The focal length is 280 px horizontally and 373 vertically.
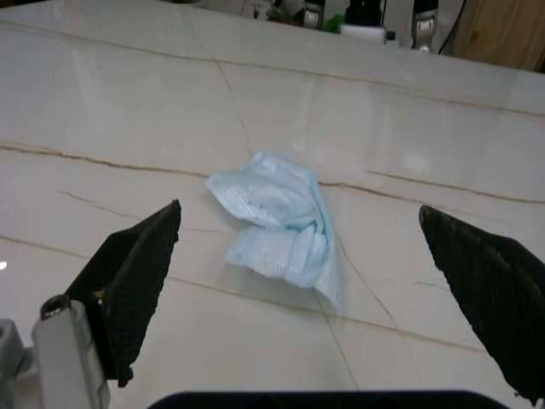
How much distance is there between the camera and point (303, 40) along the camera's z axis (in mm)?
675

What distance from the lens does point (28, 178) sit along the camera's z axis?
0.919ft

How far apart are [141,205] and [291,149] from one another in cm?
17.5

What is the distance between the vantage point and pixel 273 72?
51.2cm

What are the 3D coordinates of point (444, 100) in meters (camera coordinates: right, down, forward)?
(0.295, -0.131, 0.460)

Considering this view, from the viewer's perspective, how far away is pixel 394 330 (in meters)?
0.189

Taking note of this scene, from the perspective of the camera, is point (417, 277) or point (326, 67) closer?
point (417, 277)

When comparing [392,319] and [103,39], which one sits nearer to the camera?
[392,319]

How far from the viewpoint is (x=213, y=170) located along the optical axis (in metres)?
0.302

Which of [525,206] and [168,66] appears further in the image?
[168,66]

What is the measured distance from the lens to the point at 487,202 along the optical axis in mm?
286

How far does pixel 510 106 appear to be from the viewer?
0.458m

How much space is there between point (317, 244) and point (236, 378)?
96 millimetres

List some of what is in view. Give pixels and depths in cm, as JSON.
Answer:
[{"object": "pale-blue tissue", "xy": [282, 225], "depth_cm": 23.5}]

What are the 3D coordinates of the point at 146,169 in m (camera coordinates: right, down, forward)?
(-0.135, -0.029, 0.300)

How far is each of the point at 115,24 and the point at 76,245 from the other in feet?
2.170

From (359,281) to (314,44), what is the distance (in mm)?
554

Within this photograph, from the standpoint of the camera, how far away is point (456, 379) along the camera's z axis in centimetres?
16.9
